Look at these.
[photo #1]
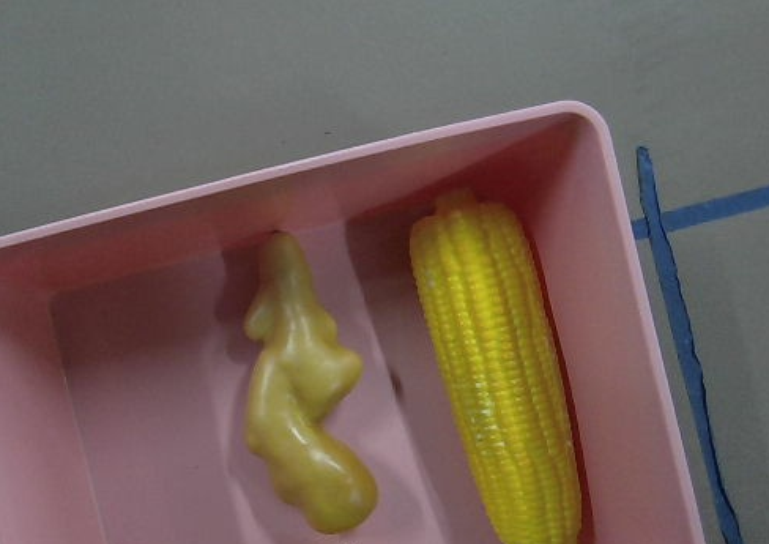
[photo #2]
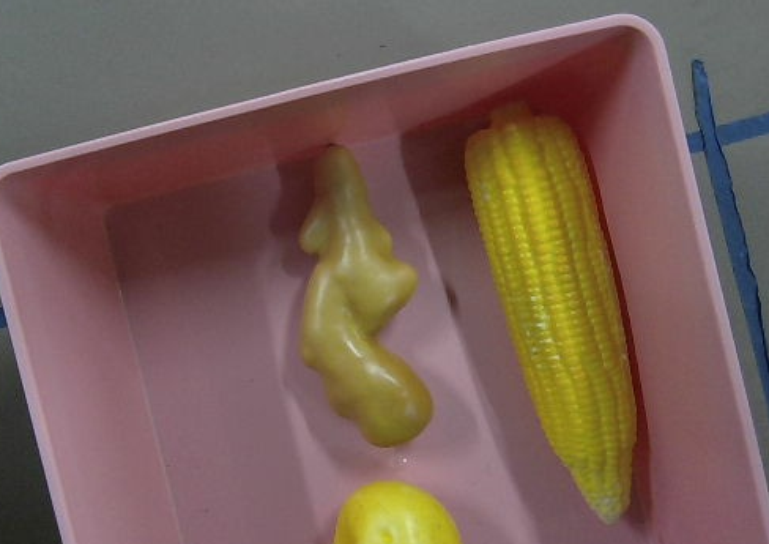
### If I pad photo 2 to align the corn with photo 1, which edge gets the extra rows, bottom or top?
top

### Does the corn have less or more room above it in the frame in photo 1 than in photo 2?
more

